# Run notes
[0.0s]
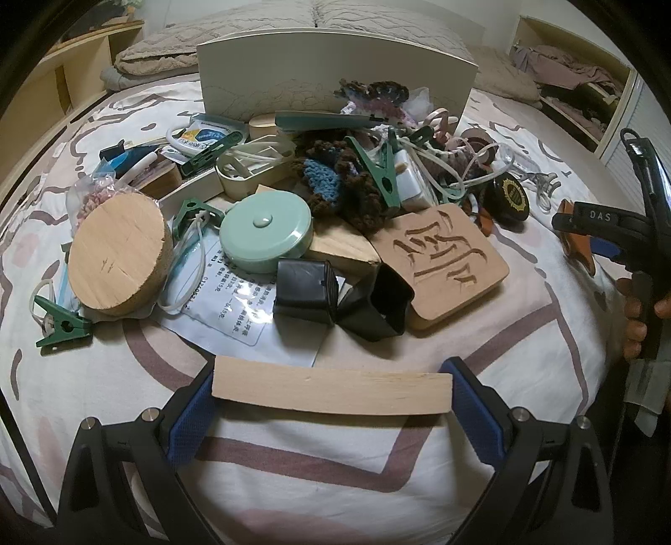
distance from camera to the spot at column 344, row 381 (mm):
91
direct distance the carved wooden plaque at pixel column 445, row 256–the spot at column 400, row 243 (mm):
27
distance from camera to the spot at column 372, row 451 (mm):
86
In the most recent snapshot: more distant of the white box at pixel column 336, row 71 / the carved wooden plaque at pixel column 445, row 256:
white box
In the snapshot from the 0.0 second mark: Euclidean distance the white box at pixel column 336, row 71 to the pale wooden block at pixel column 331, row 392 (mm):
263
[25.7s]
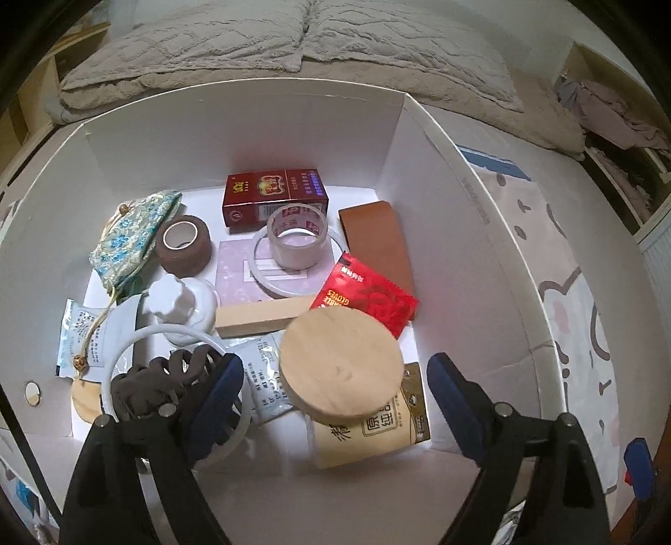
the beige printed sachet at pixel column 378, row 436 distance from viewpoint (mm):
124
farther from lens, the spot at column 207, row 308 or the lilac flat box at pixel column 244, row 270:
lilac flat box at pixel column 244, row 270
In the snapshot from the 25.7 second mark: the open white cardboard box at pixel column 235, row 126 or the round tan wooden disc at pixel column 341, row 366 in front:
round tan wooden disc
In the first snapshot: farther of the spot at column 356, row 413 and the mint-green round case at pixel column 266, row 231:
mint-green round case at pixel column 266, row 231
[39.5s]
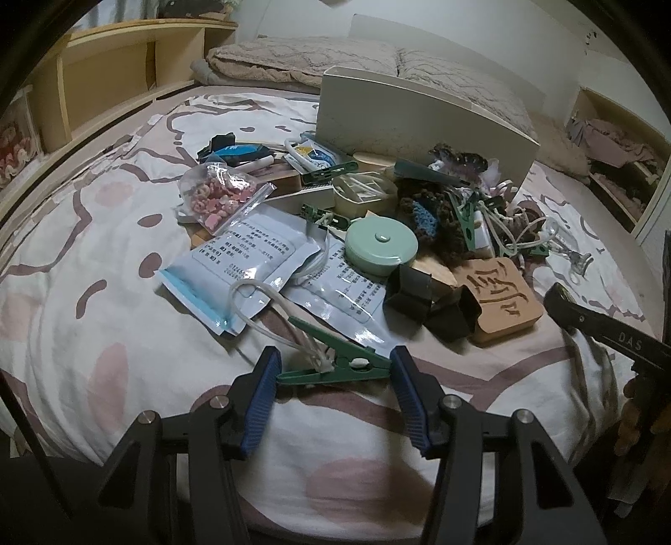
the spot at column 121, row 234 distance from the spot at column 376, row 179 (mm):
224
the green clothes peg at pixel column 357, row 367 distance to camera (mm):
112
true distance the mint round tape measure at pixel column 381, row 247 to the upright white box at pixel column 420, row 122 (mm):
194
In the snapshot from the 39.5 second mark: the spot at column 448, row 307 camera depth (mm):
134
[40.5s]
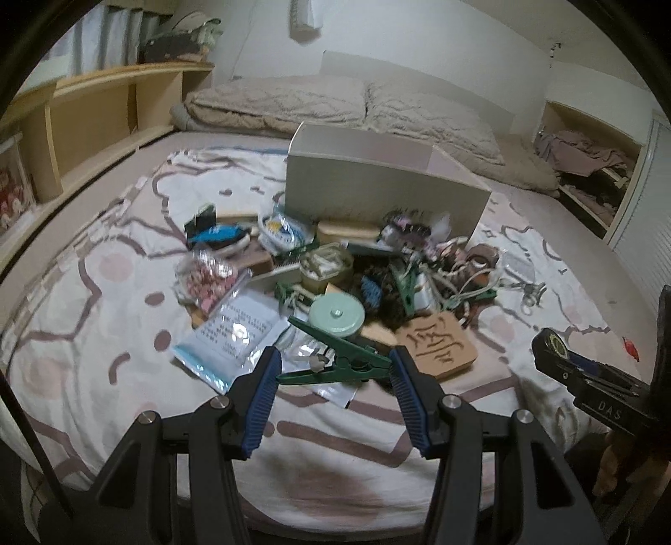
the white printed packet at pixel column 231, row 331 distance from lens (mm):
195
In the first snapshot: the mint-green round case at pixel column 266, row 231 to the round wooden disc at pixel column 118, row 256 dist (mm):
79
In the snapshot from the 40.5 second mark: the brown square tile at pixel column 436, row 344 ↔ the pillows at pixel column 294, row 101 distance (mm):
963
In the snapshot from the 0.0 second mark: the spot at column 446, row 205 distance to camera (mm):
149
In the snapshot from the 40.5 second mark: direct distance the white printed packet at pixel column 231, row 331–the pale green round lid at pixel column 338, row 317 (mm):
91
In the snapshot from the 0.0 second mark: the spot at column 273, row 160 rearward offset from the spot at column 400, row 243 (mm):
21
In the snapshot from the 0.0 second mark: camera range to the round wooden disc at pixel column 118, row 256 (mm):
93
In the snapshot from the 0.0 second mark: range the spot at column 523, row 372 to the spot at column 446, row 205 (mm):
112
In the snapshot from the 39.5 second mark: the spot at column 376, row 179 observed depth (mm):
219
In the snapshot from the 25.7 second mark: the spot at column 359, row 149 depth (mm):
213
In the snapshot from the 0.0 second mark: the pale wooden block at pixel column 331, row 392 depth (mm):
89
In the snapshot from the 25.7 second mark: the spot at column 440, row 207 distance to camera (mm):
147
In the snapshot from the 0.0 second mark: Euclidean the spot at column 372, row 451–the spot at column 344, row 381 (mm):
32
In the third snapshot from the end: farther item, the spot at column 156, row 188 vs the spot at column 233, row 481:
spot at column 156, row 188
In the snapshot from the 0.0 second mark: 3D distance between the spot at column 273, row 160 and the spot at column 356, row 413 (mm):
155
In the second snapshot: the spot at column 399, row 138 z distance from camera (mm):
190
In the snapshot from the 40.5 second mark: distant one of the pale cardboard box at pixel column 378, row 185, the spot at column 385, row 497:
pale cardboard box at pixel column 378, row 185
